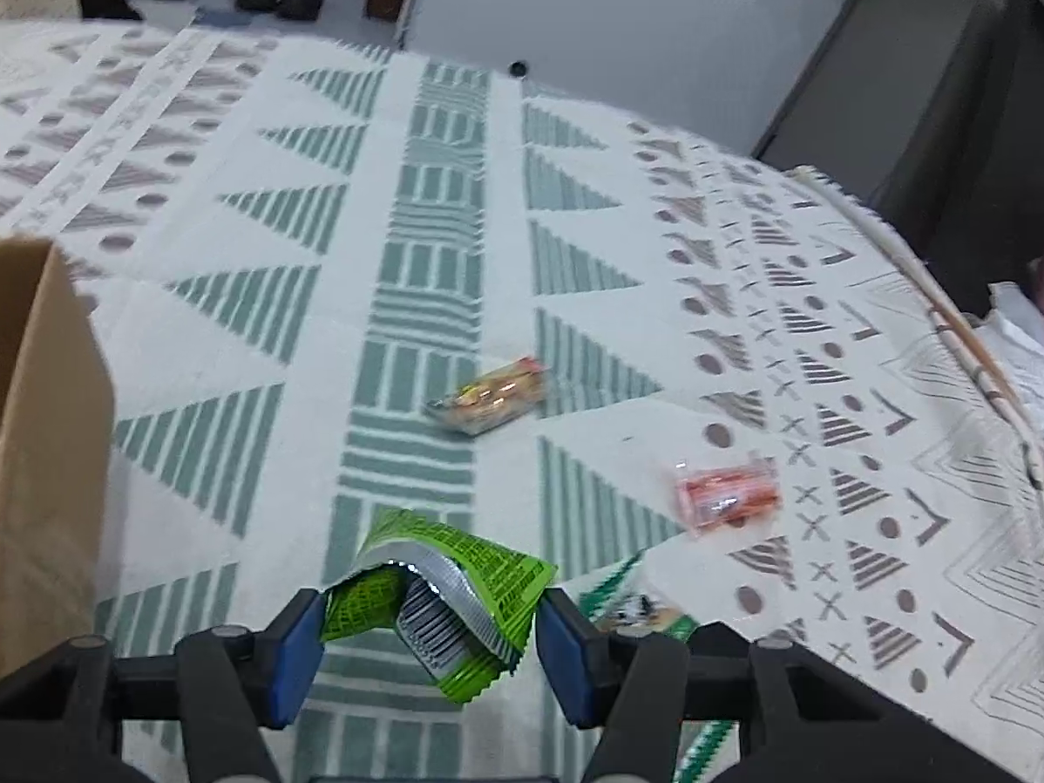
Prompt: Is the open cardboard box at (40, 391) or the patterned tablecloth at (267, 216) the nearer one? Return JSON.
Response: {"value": "open cardboard box"}

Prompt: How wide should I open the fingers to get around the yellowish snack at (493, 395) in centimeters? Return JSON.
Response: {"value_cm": 2.2}

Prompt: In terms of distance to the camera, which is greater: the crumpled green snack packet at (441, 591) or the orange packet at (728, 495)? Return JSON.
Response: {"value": "orange packet"}

